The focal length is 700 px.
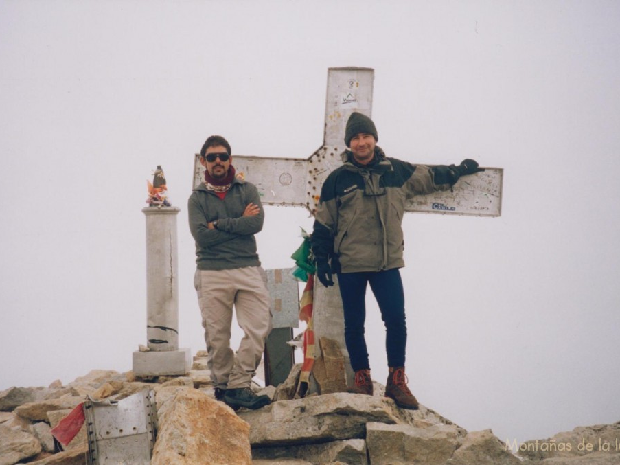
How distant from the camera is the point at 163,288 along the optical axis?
9.56 m

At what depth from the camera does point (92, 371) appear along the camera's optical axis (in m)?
11.8

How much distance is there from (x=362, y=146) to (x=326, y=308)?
1592 millimetres

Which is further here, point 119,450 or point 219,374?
point 219,374

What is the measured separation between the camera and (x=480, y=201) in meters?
6.94

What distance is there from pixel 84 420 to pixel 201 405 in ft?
3.01

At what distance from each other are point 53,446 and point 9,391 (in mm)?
2793

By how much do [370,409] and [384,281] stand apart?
44.0 inches

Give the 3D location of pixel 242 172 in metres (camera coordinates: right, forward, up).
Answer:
(-0.68, 7.01, 0.60)

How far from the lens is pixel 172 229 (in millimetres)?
9656

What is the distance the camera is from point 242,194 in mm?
6386

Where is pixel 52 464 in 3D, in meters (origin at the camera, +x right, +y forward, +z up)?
(-1.92, 5.20, -1.73)

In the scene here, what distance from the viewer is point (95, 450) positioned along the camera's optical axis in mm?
4941

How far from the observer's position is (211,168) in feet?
20.6

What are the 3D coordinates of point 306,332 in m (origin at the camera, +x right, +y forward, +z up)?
(-0.03, 6.79, -0.96)

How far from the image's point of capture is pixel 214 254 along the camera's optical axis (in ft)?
20.4

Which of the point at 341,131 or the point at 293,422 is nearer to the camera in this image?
the point at 293,422

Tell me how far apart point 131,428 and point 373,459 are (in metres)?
1.82

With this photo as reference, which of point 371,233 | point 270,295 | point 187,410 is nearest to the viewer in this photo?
point 187,410

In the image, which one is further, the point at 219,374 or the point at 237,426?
the point at 219,374

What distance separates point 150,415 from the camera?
16.7 ft

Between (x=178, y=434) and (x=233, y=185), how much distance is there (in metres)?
2.51

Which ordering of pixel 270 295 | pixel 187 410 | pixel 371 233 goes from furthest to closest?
pixel 270 295 > pixel 371 233 > pixel 187 410
